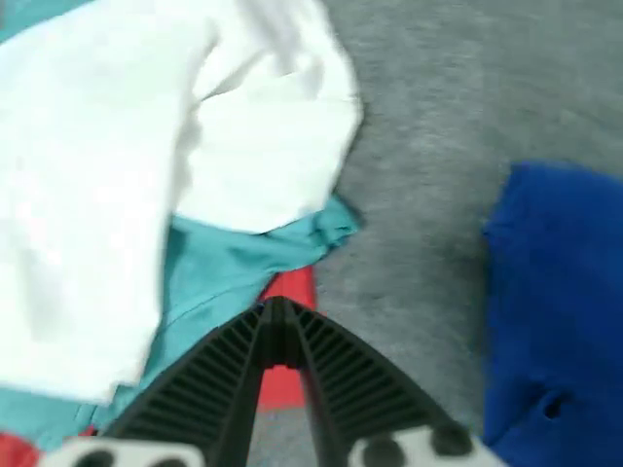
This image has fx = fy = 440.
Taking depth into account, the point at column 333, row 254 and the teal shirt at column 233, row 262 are 6 cm apart.
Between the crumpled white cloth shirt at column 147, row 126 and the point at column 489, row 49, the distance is 21 cm.
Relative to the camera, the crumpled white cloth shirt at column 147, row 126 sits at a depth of 24 cm.
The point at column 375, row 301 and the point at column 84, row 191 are 18 cm apart.
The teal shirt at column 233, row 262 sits 25 cm from the camera.
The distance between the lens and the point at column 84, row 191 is 25 cm.
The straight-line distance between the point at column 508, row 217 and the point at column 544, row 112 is 7 cm.
